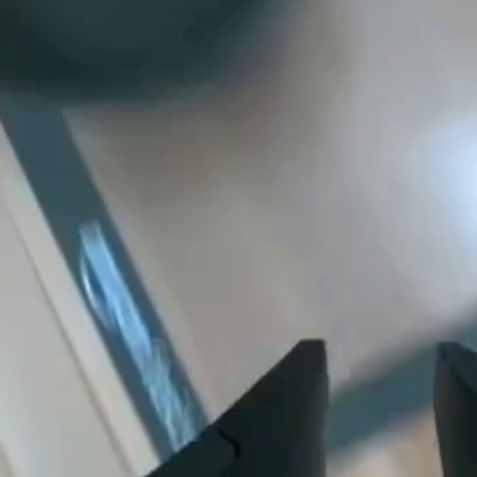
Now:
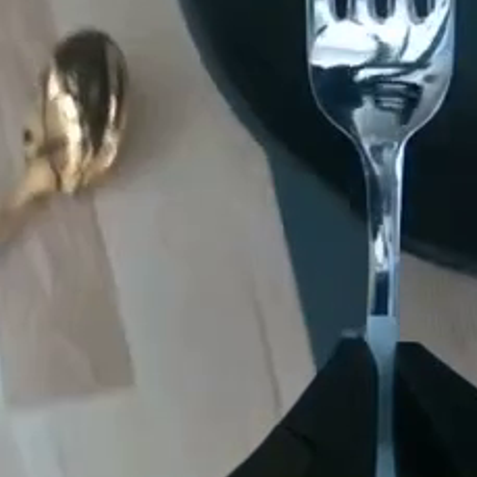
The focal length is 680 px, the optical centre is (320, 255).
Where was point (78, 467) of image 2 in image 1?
out of view
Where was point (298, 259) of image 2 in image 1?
[44, 197]
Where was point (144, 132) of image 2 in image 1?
out of view
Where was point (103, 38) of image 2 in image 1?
out of view
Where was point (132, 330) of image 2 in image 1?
out of view
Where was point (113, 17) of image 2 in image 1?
out of view
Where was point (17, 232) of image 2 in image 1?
out of view
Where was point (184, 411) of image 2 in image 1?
out of view
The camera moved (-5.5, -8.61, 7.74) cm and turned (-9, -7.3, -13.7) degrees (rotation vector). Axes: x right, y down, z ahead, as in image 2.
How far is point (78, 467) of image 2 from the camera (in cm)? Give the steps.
Match in image 1: out of view, so can't triangulate
Depth by eye: about 20.6 cm
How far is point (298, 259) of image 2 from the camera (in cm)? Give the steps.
Match in image 1: (44, 197)
Lens distortion: small
With the camera's turn undone = (44, 197) rotated by (9, 7.3, 13.7) degrees = (166, 39)
Shift in y = 39 - 259 = -220 px
Pixels from centre = 39 - 255 = -216 px
Depth = (focal length * move down - pixels from centre * move ahead) / shift = (680 * (-8.61) - (-216) * 7.74) / (-220) = (-5854.8 - (-1671.84)) / (-220) = -4182.96 / (-220) = 19.0 cm
